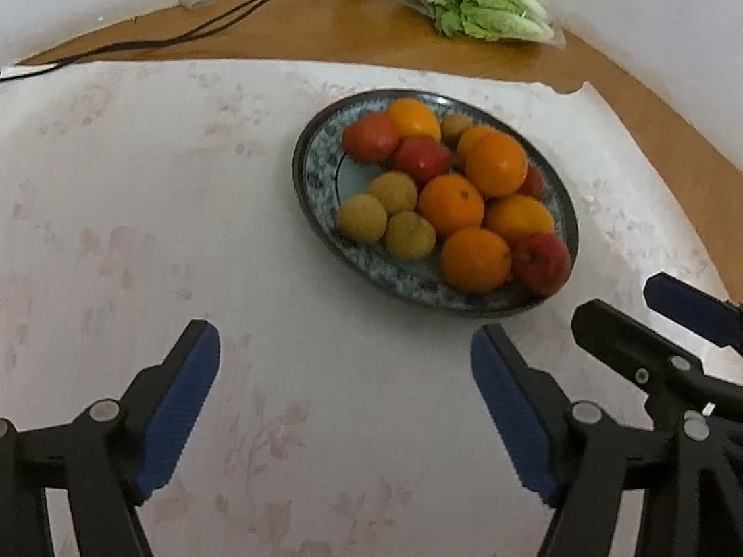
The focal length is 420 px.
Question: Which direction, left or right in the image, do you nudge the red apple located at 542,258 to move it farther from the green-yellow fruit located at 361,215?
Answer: Right

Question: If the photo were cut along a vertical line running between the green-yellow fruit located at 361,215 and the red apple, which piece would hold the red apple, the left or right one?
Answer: Right

